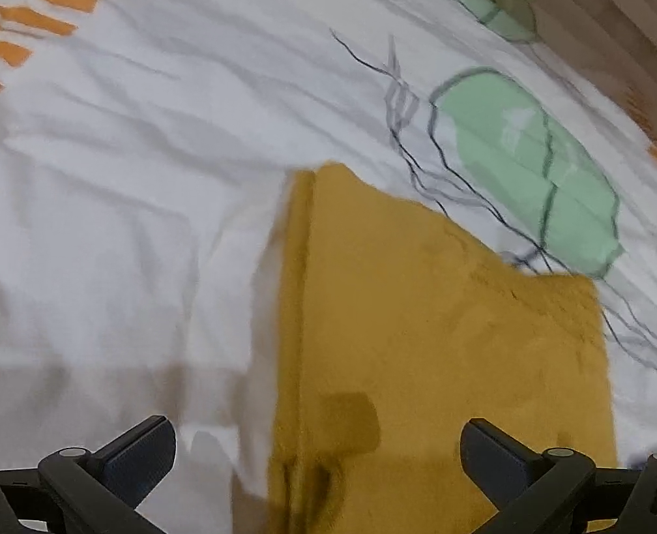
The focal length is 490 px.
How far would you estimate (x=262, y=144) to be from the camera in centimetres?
25.8

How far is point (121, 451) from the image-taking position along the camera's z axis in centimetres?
10.1

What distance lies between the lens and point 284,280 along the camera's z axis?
0.696ft

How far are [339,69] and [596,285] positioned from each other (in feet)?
0.902

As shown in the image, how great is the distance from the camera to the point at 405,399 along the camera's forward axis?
0.660 feet

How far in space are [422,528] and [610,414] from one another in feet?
0.578

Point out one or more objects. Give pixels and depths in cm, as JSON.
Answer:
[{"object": "yellow garment", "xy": [446, 360], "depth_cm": 22.5}, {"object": "bed sheet", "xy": [77, 242], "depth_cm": 17.4}]

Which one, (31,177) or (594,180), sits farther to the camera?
(594,180)

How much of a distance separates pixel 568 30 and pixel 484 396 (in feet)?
3.078

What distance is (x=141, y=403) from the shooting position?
15.6cm

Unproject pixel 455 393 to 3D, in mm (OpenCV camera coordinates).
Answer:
(60, 58, 216)

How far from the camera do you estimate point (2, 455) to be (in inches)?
4.76

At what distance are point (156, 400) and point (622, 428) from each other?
308 mm

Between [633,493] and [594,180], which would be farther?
[594,180]

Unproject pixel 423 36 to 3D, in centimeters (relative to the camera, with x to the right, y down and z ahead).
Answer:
(9.0, -21.9, 41.7)

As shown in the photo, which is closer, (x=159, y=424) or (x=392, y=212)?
(x=159, y=424)

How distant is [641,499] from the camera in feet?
0.221

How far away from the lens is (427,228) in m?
0.281
